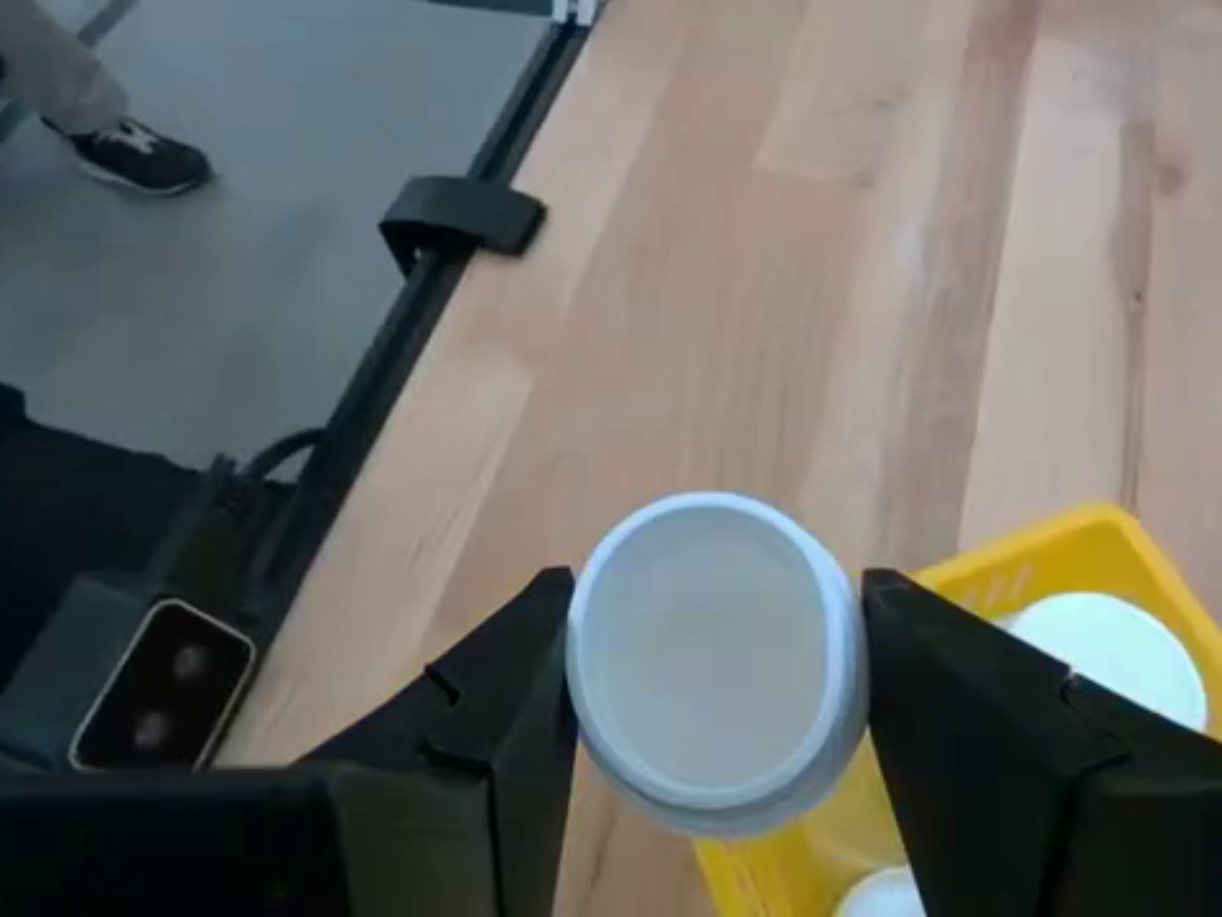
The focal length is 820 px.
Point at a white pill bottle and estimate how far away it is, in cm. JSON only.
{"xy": [714, 666], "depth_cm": 9.0}
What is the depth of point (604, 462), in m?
0.256
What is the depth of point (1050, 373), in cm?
25.6
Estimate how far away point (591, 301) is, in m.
0.286
